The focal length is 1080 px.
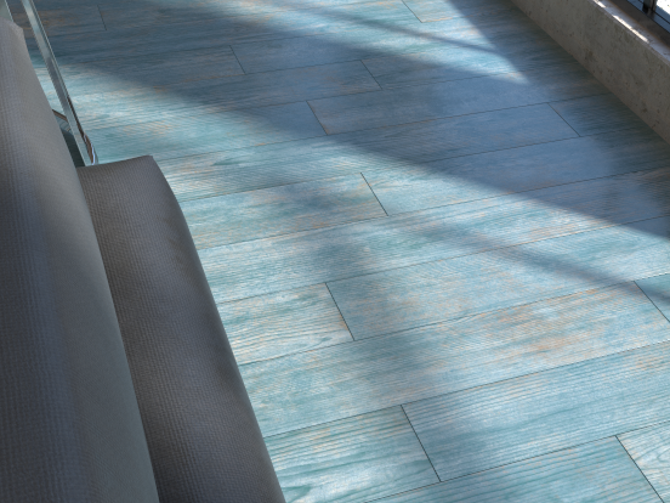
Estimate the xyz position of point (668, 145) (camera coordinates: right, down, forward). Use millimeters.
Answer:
(726, -231, 2297)

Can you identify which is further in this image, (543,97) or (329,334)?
(543,97)

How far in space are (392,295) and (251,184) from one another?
44 centimetres

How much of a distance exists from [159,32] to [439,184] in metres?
0.94

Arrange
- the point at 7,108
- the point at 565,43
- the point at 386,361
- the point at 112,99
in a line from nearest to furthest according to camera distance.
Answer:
the point at 7,108, the point at 386,361, the point at 112,99, the point at 565,43

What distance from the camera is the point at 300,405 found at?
166 centimetres

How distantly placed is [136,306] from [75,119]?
107 centimetres

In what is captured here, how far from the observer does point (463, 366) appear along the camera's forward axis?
173 centimetres

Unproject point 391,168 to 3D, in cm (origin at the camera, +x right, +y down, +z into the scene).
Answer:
(12, -17, 221)

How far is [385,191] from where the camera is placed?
214 cm

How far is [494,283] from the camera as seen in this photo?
6.25 ft

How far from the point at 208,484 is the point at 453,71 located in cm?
170

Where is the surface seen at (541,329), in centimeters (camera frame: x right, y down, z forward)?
(35, 13, 181)

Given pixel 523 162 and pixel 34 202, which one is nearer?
pixel 34 202

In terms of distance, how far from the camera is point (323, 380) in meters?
1.71

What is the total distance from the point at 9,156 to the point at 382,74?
5.50ft

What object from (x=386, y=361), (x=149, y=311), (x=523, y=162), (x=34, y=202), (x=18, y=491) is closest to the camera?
(x=18, y=491)

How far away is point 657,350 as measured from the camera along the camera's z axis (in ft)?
5.80

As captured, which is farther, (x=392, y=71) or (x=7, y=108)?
(x=392, y=71)

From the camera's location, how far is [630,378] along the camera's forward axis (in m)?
1.71

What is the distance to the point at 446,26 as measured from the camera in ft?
9.06

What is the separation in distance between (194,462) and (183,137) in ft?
4.31

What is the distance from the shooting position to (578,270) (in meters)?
1.94
